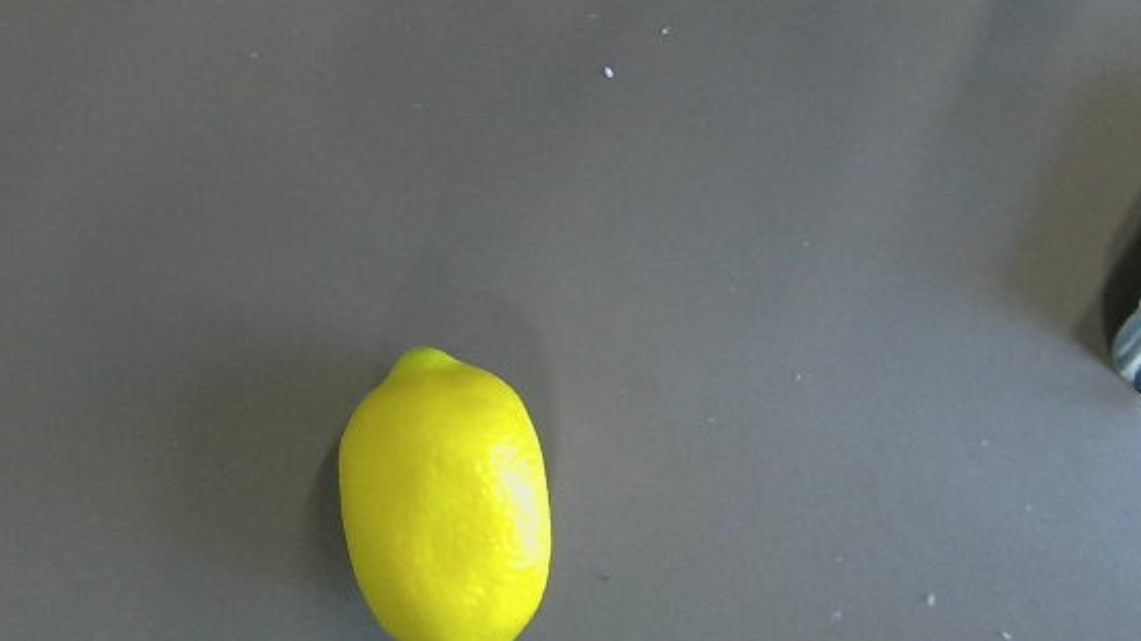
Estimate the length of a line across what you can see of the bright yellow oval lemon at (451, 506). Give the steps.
Real span ~ 5.8 cm
Edge pixels: (342, 515), (546, 500)
Span in the image = sqrt((546 - 342)**2 + (515 - 500)**2) = 205 px
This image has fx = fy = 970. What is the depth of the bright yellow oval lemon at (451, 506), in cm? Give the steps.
Depth = focal length * real span / span in the image = 970 * 5.8 / 205 = 27.4 cm
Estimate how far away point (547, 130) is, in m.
0.325
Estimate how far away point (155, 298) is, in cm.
32.0
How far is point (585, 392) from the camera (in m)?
0.326
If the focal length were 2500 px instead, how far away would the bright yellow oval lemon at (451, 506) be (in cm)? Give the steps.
Depth = focal length * real span / span in the image = 2500 * 5.8 / 205 = 70.7 cm
